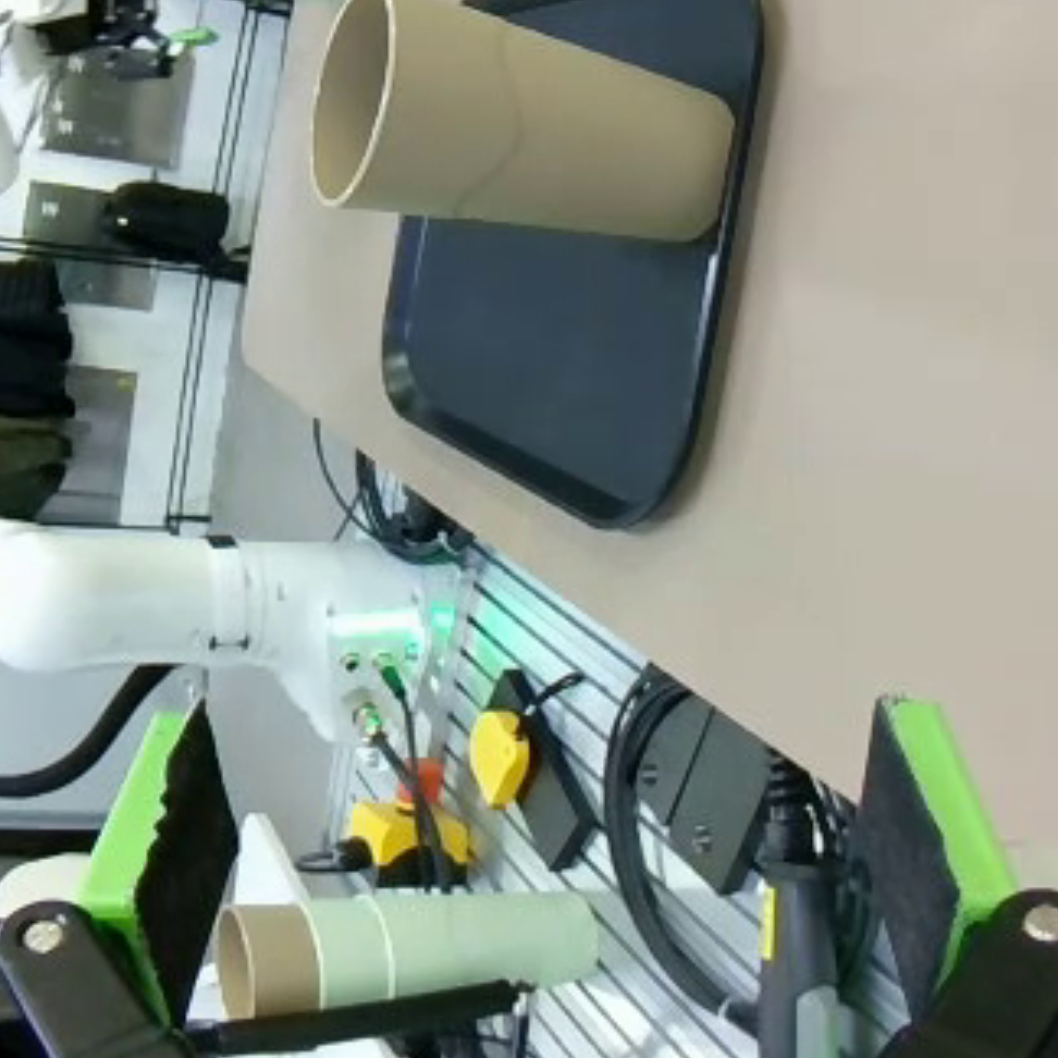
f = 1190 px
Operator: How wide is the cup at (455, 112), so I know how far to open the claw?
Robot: 7.2 centimetres
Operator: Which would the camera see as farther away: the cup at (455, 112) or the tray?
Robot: the tray
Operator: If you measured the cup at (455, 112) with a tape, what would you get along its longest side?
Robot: 16.5 centimetres
